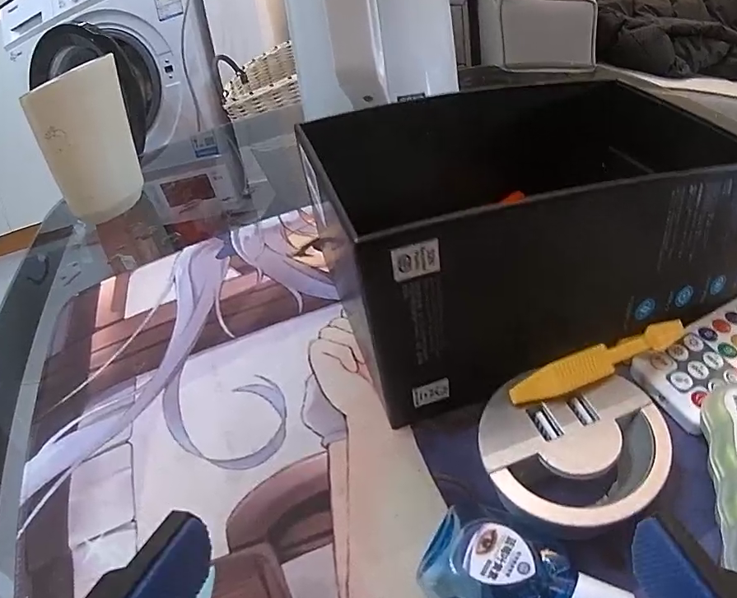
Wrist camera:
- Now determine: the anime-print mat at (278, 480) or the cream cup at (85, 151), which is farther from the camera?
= cream cup
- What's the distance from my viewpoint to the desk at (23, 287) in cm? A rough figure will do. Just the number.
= 33
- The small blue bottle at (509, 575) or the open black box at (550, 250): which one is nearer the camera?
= small blue bottle
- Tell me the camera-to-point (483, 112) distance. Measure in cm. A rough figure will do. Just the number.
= 23
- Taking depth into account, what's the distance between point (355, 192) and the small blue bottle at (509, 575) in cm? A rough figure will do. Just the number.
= 18
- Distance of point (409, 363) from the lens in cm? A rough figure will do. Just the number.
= 15
